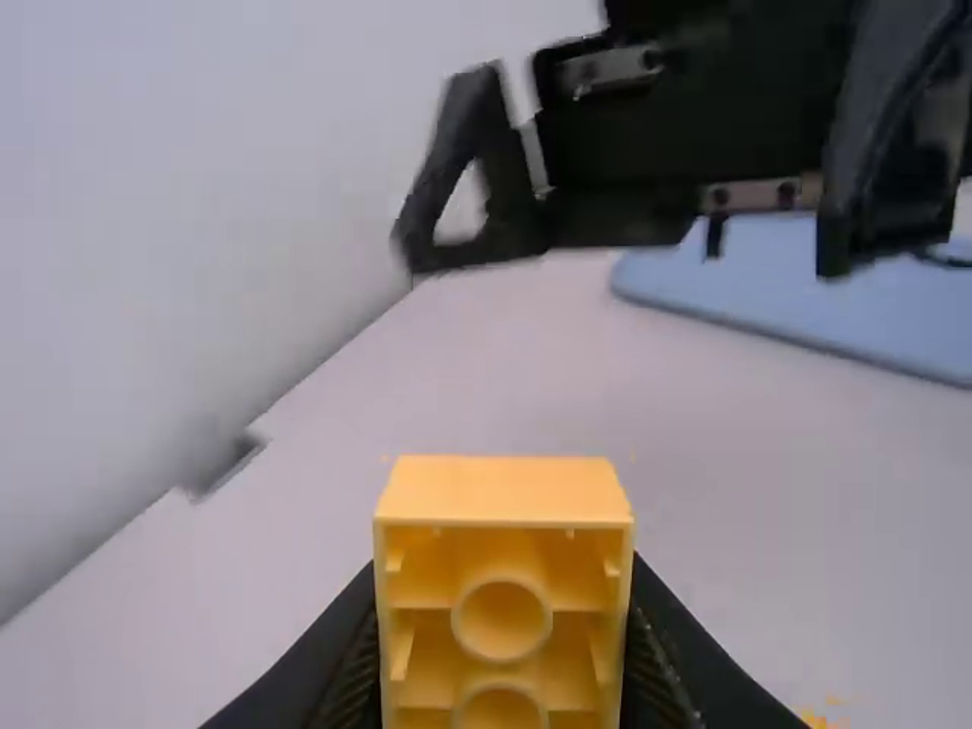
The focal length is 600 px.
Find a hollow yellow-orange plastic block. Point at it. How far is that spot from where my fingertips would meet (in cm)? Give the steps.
Where the fingertips would meet: pixel (502, 585), depth ~ 9.5 cm
Hollow yellow-orange plastic block: pixel (504, 553), depth ~ 7.5 cm
Ahead = object depth - fingertip depth = 7.5 - 9.5 = -2.0 cm
Right of the fingertips ~ 0.0 cm
Down from the fingertips ~ -1.1 cm
Distance = sqrt(ahead**2 + right**2 + down**2) = sqrt((-2.0)**2 + 0.0**2 + (-1.1)**2) = 2.3 cm
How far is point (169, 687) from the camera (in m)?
0.32
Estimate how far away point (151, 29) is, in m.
0.35
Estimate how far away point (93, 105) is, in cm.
33.8
